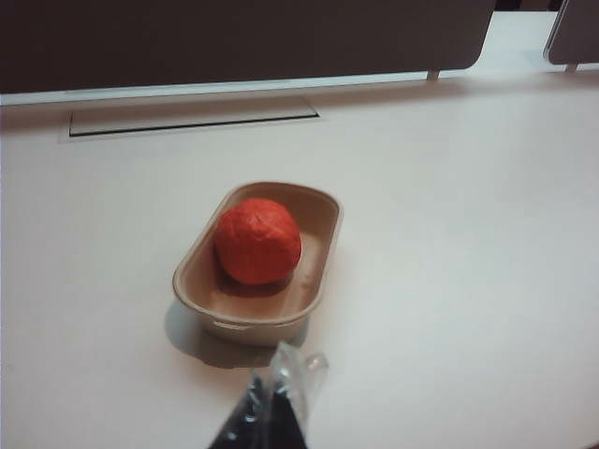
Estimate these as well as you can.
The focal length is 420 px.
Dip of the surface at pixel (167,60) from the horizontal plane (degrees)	84
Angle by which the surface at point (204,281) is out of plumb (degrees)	16
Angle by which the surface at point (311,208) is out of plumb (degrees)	16
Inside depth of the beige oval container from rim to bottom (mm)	48
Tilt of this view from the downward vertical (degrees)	54
